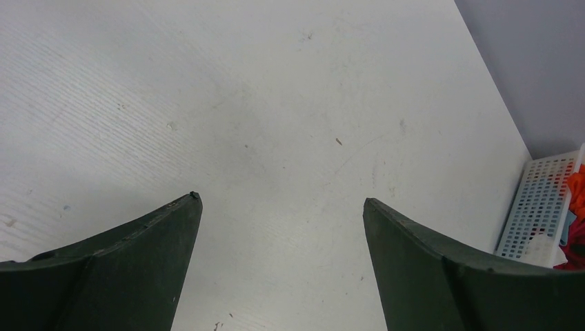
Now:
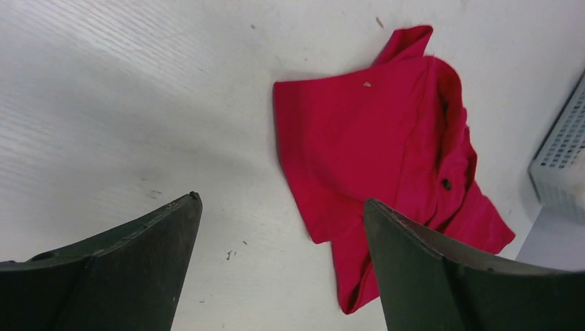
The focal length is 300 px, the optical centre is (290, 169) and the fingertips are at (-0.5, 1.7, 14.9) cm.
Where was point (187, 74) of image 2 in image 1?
[198, 177]
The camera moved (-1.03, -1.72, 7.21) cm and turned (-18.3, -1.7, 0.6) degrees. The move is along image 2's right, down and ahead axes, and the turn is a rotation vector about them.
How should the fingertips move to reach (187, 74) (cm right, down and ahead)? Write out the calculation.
In image 1: (198, 177)
Lens distortion: small
Without the rotation = (198, 177) rotated by (18.3, 1.7, -0.6) degrees = (204, 80)
Parallax in x = 204 - 187 = 17 px
Pixels from centre = 204 - 290 = -86 px
Depth = (focal length * move right - pixels from centre * move ahead) / parallax = (300 * (-1.03) - (-86) * 7.21) / 17 = (-309 - (-620.06)) / 17 = 311.06 / 17 = 18.3 cm
Right of the camera = (x - centre x) * depth / focal length = (187 - 290) * 18.3 / 300 = -6.3 cm
Down from the camera = (y - centre y) * depth / focal length = (74 - 169) * 18.3 / 300 = -5.8 cm
Offset = (right, down, depth) - fingertips = (-6.3, -5.8, 18.3) - (-0.5, 1.7, 14.9) = (-5.8, -7.5, 3.4) cm
Would closing now pinch that exact spot? no
